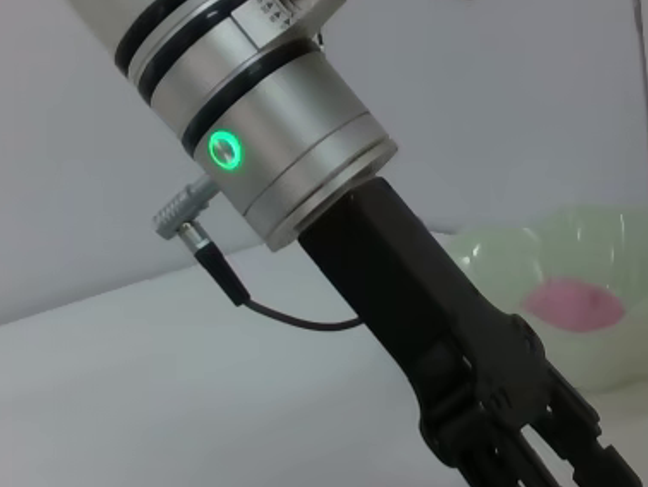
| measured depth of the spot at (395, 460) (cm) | 50.7 |
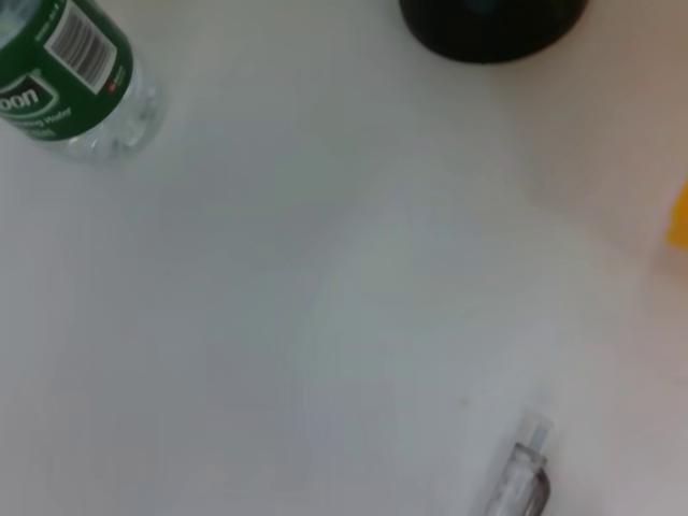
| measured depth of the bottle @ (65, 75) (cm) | 23.6 |
